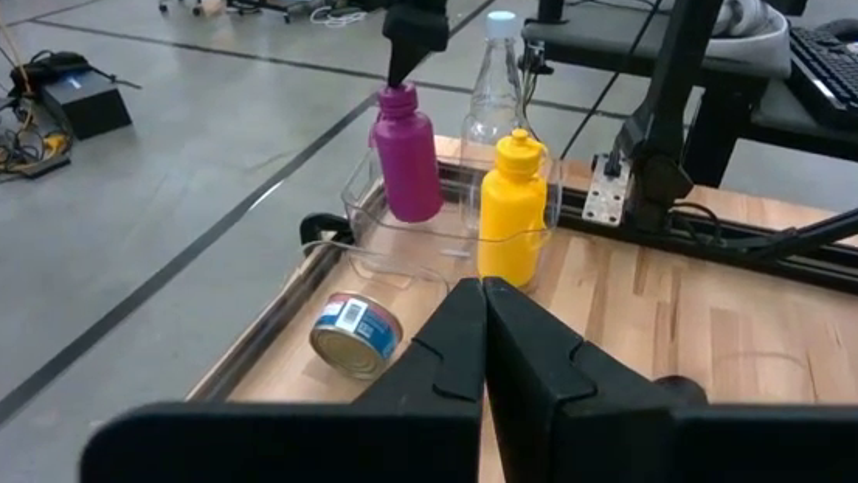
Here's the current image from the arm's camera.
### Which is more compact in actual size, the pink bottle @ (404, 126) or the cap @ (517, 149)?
The cap

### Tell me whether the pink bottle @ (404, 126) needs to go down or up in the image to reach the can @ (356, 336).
Down

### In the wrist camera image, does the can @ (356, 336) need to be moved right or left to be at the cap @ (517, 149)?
Right

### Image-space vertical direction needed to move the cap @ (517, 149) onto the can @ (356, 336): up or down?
Down

